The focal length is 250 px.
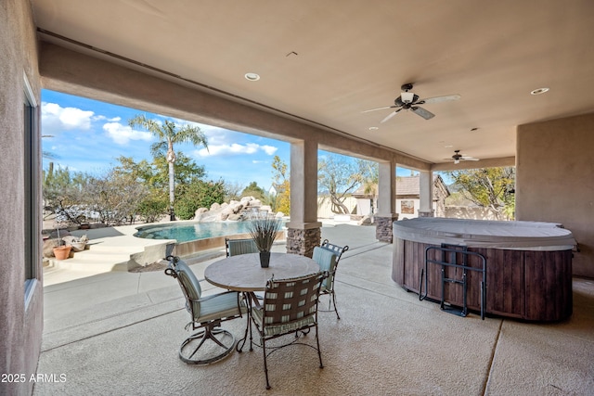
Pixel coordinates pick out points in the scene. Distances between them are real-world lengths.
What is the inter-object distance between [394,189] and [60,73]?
8.53 m

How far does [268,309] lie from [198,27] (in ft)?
8.85

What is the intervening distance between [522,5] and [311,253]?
4877 mm

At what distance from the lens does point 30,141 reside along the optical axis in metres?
2.30

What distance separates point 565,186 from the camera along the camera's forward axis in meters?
5.02

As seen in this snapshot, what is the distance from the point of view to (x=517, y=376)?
2.11m

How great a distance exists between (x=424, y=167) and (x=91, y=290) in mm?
11661

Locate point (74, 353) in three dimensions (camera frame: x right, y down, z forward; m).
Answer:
(-2.16, 1.51, 2.40)

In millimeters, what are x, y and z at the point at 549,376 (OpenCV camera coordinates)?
(2150, 1515, 2104)

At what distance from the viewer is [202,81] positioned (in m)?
3.54

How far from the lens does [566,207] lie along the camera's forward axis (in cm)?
500

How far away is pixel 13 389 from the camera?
1335 mm

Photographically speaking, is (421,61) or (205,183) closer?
(421,61)

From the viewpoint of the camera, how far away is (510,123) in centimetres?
552

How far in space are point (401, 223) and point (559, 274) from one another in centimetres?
194

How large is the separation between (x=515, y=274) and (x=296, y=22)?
12.5 ft

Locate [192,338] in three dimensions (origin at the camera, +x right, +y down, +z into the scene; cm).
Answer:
(-109, 147, 258)

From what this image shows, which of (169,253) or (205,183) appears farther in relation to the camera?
(205,183)

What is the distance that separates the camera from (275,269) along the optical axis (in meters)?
2.69

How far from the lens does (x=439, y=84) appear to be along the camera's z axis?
3576 mm

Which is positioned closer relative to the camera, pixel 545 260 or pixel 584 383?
pixel 584 383

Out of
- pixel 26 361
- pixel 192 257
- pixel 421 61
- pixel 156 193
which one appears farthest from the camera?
pixel 156 193

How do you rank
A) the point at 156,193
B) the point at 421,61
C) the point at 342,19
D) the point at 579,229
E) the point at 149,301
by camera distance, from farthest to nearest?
the point at 156,193, the point at 579,229, the point at 149,301, the point at 421,61, the point at 342,19
